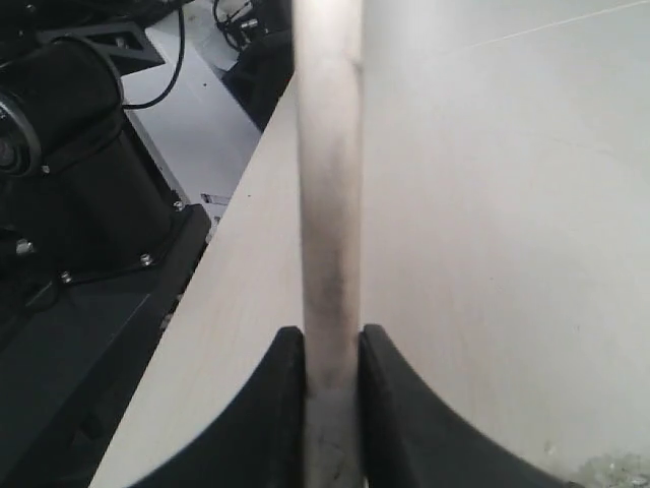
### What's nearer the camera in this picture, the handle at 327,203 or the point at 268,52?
The handle at 327,203.

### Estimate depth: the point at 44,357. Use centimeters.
34.5 centimetres.

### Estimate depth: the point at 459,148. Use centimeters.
42.9 centimetres.

